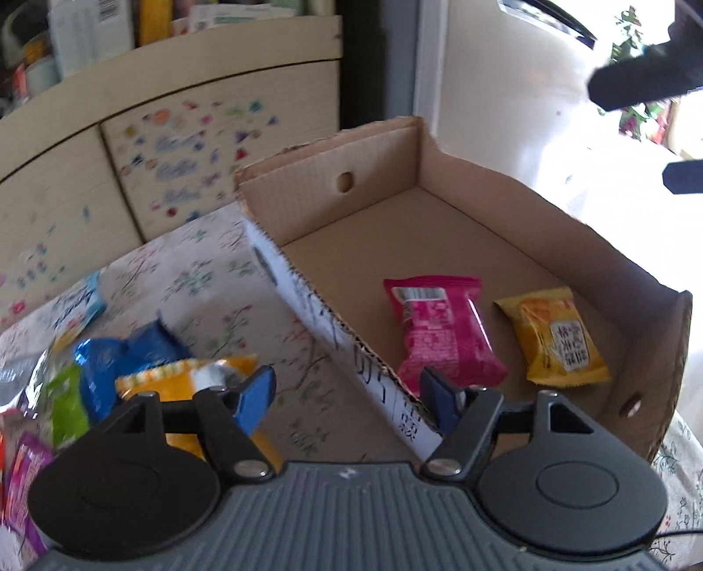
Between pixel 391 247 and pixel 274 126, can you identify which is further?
pixel 274 126

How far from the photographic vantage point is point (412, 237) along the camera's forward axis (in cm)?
28.1

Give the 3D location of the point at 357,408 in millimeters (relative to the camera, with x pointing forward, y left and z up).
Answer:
(187, -6, -68)

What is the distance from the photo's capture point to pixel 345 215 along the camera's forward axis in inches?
11.68

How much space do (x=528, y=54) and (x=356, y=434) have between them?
0.510 m

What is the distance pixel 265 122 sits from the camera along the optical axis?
0.318 m

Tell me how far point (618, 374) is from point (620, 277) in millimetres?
76

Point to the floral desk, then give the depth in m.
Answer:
[211,289], 0.260 m

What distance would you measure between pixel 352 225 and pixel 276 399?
16.7 centimetres

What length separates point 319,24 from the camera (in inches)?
10.49

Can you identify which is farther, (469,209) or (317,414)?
(469,209)

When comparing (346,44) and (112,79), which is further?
(346,44)

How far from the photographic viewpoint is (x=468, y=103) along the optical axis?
330 mm

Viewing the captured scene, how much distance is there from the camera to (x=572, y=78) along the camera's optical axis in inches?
16.33

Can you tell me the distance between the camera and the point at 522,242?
0.868ft

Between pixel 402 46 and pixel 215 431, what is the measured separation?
0.436 meters

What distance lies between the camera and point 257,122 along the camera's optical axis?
313 millimetres

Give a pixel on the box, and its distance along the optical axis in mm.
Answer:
(444, 236), 282 mm

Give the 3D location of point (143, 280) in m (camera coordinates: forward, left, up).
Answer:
(0.275, 0.198, 0.014)
